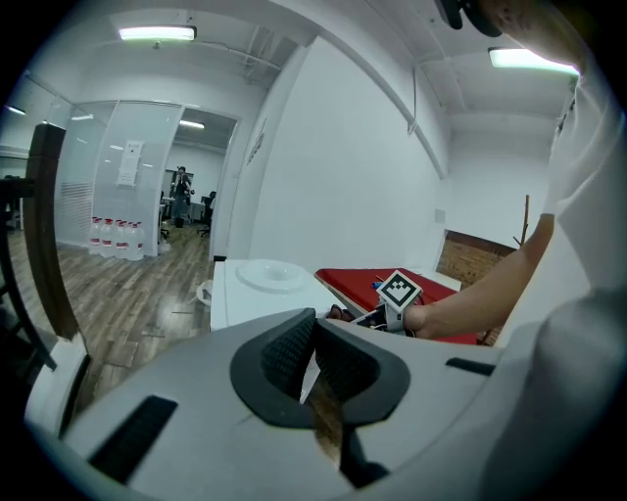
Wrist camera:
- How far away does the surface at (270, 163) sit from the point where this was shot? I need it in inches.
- 21.8 inches
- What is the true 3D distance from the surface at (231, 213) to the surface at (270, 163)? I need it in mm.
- 1930 millimeters
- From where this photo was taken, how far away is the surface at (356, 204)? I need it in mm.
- 870 millimeters
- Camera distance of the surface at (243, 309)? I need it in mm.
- 239 millimeters
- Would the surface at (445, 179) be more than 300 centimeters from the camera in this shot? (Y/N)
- N
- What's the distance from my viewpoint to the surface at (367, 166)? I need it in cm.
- 84.4 centimeters
